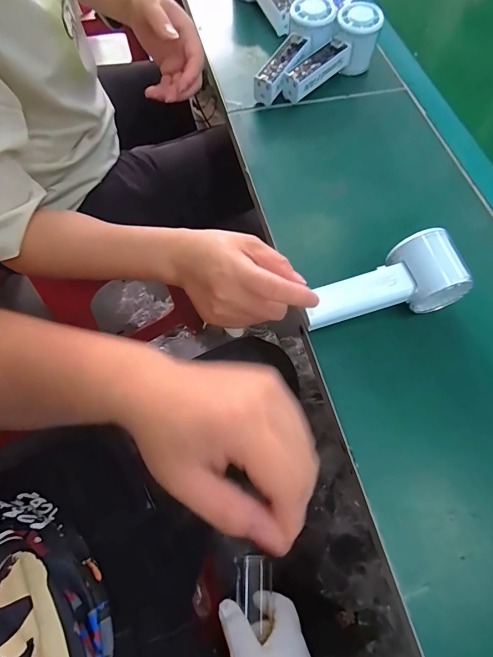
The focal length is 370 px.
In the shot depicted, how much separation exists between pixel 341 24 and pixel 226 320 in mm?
420

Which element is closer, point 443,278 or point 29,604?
point 29,604

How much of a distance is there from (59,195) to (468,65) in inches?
85.18

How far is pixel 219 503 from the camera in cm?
19.8

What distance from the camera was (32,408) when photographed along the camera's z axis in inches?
12.32

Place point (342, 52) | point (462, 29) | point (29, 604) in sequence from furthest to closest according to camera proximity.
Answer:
point (462, 29) → point (342, 52) → point (29, 604)

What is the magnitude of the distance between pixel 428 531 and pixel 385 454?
8.9cm

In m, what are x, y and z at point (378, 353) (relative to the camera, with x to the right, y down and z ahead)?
(0.167, 0.032, 0.469)

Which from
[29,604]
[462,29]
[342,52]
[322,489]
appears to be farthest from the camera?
[462,29]

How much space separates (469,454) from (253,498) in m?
0.316

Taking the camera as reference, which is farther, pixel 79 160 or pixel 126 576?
pixel 79 160

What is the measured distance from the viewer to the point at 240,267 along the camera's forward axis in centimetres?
29.7

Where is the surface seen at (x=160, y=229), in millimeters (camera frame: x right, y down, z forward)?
(-85, -98, 367)

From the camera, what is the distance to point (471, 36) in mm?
1730

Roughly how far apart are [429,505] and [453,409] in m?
0.110

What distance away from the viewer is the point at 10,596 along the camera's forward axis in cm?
25.3

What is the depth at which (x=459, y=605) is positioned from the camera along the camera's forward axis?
1.195 feet

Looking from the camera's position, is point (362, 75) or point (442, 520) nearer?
point (442, 520)

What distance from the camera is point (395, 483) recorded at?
1.445 ft

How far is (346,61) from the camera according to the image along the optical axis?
0.486 m

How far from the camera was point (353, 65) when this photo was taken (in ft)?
1.643

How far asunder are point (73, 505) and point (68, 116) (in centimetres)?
45.4

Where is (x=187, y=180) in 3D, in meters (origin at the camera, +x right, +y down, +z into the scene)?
(-0.092, -0.233, 0.581)
